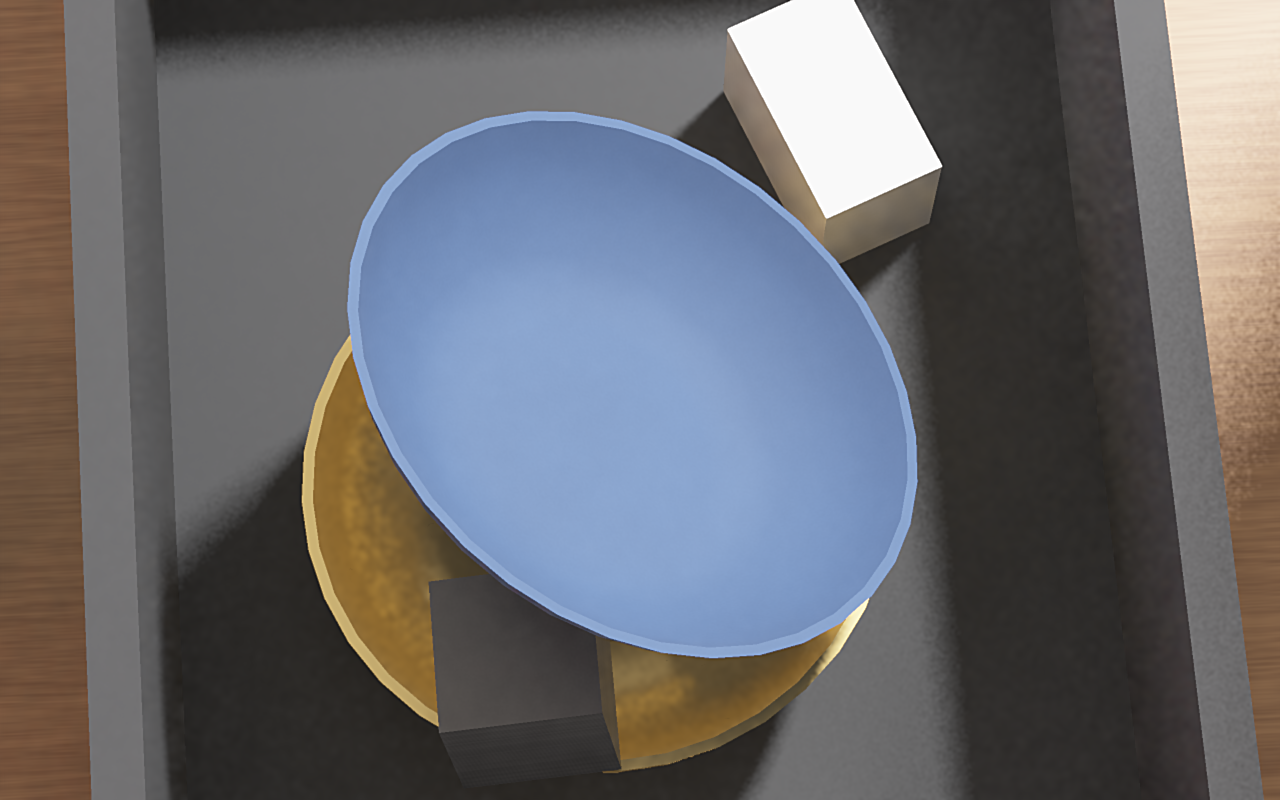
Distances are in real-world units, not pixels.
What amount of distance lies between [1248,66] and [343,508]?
1.021ft

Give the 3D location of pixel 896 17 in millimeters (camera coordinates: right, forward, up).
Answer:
(78, 1219, 117)

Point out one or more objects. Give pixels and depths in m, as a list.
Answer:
- block [830,125]: 1.157 m
- cube [518,687]: 1.051 m

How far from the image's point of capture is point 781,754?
1.150 m

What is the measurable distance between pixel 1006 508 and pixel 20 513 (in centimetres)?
28.9

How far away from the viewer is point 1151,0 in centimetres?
109.5

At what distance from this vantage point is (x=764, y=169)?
120.4cm

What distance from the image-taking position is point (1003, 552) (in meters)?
1.169

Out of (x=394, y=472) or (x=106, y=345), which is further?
(x=394, y=472)

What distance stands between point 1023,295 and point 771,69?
0.104m

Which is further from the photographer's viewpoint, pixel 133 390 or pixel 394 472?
pixel 394 472

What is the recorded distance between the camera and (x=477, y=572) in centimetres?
116.1

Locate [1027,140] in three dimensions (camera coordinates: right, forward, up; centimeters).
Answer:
(11.7, 120.8, 7.8)

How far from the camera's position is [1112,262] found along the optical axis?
113.1 cm

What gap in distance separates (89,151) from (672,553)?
0.626 feet

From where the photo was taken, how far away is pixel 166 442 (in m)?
1.158

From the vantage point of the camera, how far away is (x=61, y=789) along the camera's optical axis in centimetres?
114.9
